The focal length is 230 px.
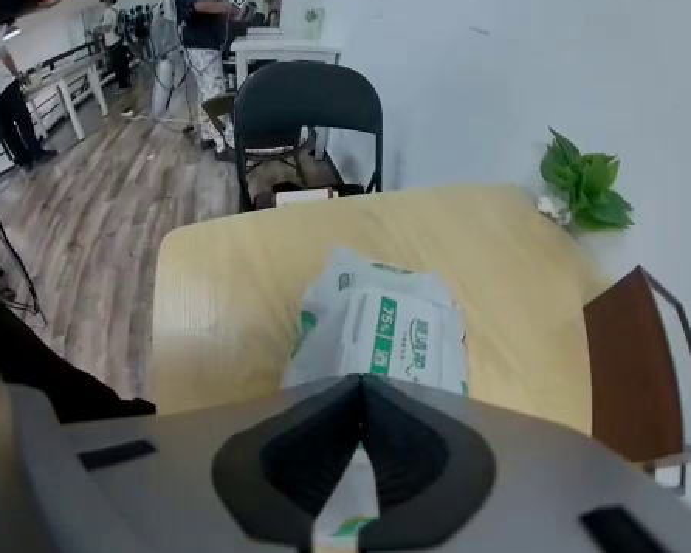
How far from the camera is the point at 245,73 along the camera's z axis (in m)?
0.97

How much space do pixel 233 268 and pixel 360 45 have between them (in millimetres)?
1292

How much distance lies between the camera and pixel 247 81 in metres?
0.50

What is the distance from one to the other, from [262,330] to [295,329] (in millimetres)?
26

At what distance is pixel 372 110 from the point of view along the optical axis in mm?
636

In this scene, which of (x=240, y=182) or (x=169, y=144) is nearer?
(x=240, y=182)

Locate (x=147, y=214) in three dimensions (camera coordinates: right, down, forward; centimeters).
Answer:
(-123.1, -36.2, 119.8)

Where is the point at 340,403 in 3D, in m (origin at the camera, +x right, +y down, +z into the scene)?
(-0.003, 0.053, 0.093)

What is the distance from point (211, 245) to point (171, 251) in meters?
0.04

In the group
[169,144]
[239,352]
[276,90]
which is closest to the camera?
[239,352]

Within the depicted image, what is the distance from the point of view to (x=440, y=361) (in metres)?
0.14

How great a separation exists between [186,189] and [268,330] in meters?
1.64

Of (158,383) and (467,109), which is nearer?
(158,383)

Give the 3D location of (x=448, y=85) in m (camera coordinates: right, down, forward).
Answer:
(0.287, -0.541, 0.508)

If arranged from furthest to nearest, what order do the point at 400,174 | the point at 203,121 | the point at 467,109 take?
the point at 203,121
the point at 400,174
the point at 467,109

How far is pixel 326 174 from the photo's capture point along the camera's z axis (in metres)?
1.54

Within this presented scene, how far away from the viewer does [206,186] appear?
1371 mm

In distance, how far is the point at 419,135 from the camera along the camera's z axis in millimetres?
685

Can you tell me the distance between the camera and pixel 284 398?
89 millimetres

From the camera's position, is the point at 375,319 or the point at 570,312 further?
the point at 570,312

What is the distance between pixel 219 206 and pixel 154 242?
42.3 cm

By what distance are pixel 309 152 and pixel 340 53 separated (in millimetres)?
765

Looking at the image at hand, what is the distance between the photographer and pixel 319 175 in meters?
1.53
